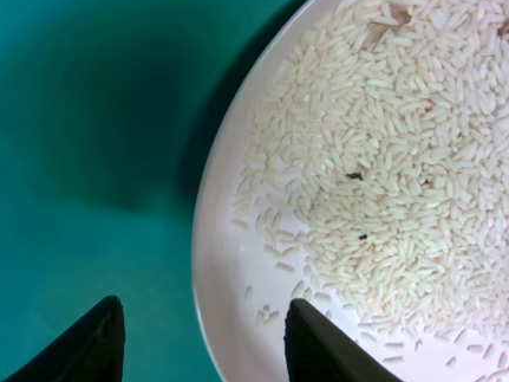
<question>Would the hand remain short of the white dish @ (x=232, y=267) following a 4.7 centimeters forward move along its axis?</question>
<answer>Nope</answer>
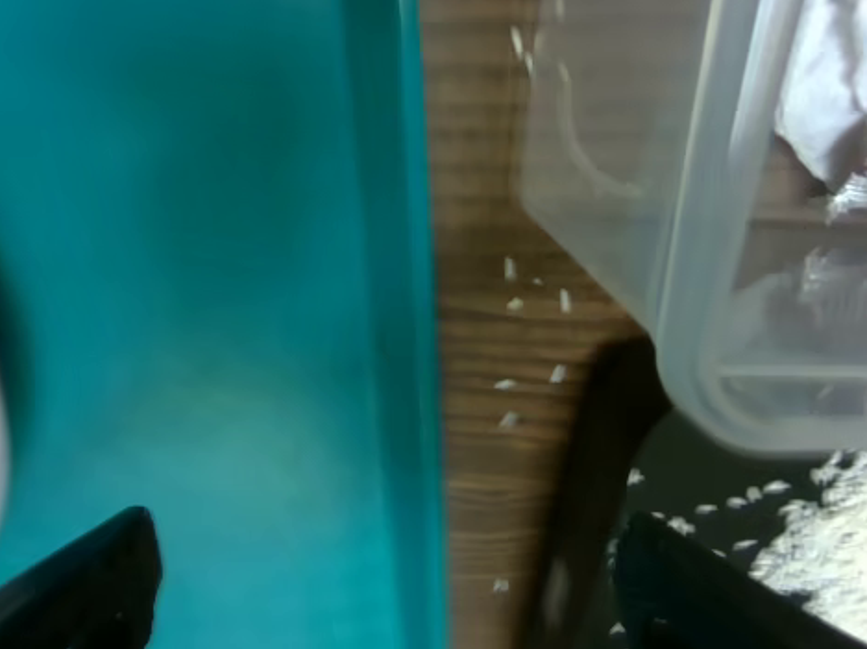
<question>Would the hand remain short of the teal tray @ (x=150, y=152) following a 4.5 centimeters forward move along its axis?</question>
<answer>Yep</answer>
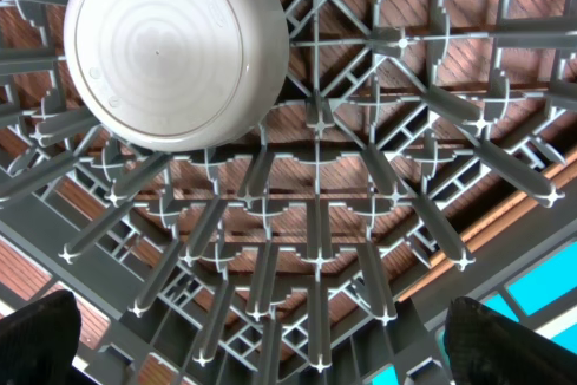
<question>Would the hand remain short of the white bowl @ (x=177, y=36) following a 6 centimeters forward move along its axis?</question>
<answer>Yep</answer>
